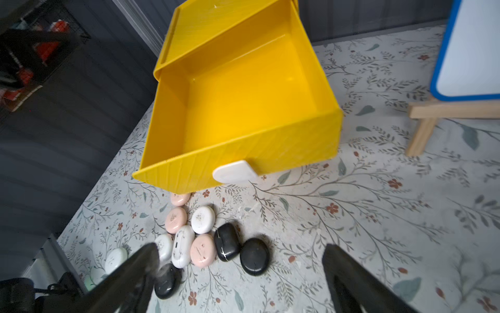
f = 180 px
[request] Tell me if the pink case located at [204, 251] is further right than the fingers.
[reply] No
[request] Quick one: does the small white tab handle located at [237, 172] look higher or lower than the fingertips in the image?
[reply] Higher
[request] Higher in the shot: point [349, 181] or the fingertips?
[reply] Point [349, 181]
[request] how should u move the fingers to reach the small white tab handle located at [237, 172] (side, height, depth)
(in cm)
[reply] 0.6 to the left, 0.4 up and 6.9 forward
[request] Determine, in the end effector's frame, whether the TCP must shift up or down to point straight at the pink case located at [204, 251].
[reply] down
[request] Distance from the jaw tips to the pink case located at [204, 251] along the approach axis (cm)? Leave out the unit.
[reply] 13.9
